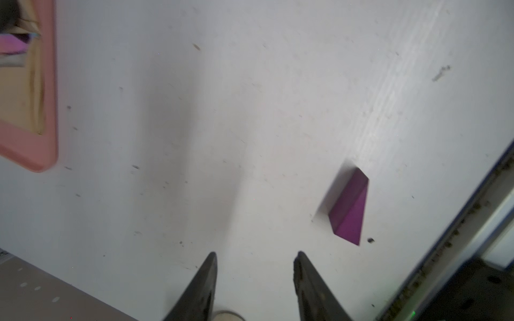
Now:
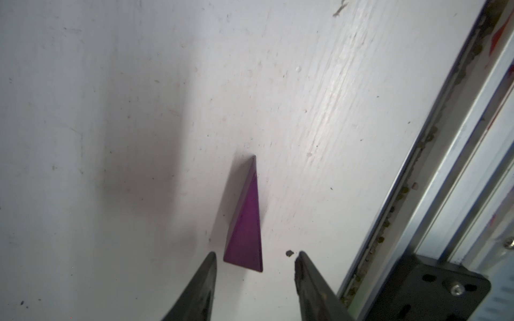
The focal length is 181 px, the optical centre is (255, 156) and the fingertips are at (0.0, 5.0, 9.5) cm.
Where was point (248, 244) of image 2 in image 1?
[352, 226]
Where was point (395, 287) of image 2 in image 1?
[460, 284]
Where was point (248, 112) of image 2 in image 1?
[357, 138]
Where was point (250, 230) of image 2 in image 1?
[356, 217]
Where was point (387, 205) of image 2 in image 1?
[459, 217]
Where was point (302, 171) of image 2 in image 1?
[391, 181]
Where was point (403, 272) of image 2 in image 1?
[468, 273]
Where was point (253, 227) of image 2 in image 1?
[358, 215]
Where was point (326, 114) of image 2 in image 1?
[416, 143]
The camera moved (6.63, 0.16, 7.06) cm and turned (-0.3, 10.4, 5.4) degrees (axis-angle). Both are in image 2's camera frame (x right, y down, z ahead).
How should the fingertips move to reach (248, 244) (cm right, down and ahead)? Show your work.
Same point in image 1: (352, 226)
Lens distortion: small
Without the rotation = (352, 226) rotated by (0.3, -10.4, -5.4) degrees = (318, 212)
Disparity in x = 318 - 248 = 70 px
Pixels from centre = 318 - 255 = 63 px
Depth = (focal length × move right - pixels from centre × move ahead) / disparity = (181 × 6.63 - 63 × 7.06) / 70 = (1200.03 - 444.78) / 70 = 755.25 / 70 = 10.8 cm
Right of the camera ≈ -0.5 cm
Down from the camera ≈ 4.9 cm
Offset = (right, down, depth) - fingertips = (-0.5, 4.9, 10.8) - (0.0, 5.0, 9.5) = (-0.5, -0.1, 1.3) cm
If I closed now, would that point be between the fingertips? maybe
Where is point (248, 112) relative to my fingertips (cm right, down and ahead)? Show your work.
Same point in image 1: (357, 138)
Lens distortion: small
Without the rotation = (357, 138) rotated by (0.3, -10.4, -5.4) degrees = (315, 131)
Disparity in x = 315 - 248 = 67 px
Pixels from centre = 315 - 255 = 60 px
Depth = (focal length × move right - pixels from centre × move ahead) / disparity = (181 × 6.63 - 60 × 7.06) / 67 = (1200.03 - 423.6) / 67 = 776.43 / 67 = 11.6 cm
Right of the camera = (x - centre x) × depth / focal length = (248 - 255) × 11.6 / 181 = -0.4 cm
Down from the camera = (y - centre y) × depth / focal length = (112 - 156) × 11.6 / 181 = -2.8 cm
Offset = (right, down, depth) - fingertips = (-0.4, -2.8, 11.6) - (0.0, 5.0, 9.5) = (-0.4, -7.8, 2.1) cm
If I closed now, would that point be between the fingertips? no
